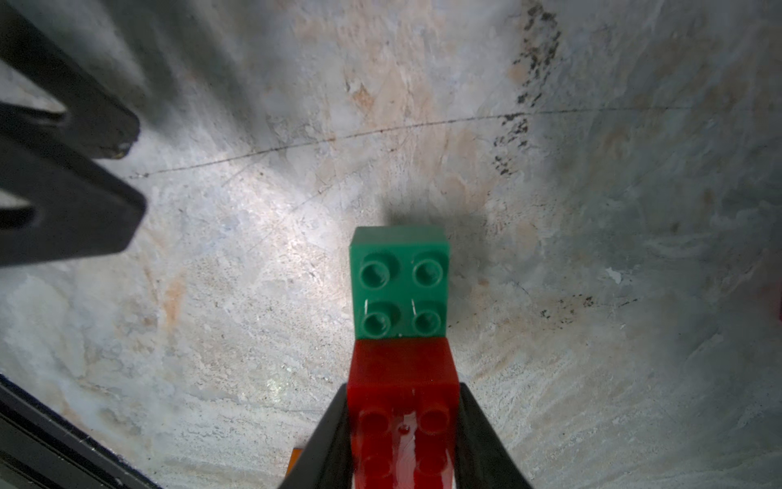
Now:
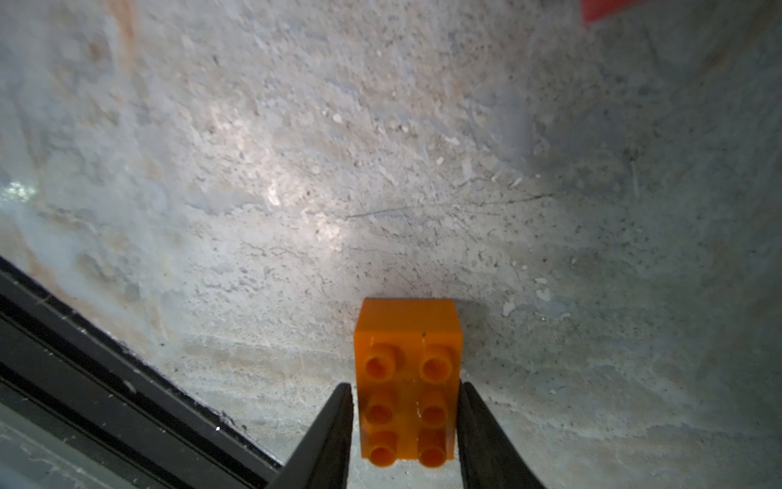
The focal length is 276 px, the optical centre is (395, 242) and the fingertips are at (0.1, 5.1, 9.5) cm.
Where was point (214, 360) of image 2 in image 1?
[185, 469]
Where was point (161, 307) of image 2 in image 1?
[154, 439]
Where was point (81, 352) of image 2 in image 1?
[87, 460]
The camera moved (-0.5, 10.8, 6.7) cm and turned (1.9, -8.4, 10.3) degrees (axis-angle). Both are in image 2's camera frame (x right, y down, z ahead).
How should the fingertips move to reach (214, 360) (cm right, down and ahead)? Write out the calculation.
Match in image 1: (185, 469)
Lens distortion: small, but non-square pixels can throw off triangulation
Depth by eye ≈ 10.7 cm
Right of the camera ≈ -7.1 cm
Down from the camera ≈ 4.3 cm
Offset = (right, down, depth) - fingertips = (-7.1, 4.3, 10.7) - (0.1, 5.1, 9.5) = (-7.2, -0.8, 1.2) cm
Would the fingertips close on that exact spot? no
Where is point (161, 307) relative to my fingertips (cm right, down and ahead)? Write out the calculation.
Match in image 1: (154, 439)
Lens distortion: small, but non-square pixels can throw off triangulation
Depth by eye ≈ 10.1 cm
Right of the camera ≈ -8.7 cm
Down from the camera ≈ 2.2 cm
Offset = (right, down, depth) - fingertips = (-8.7, 2.2, 10.1) - (0.1, 5.1, 9.5) = (-8.8, -2.9, 0.6) cm
Would the fingertips close on that exact spot? no
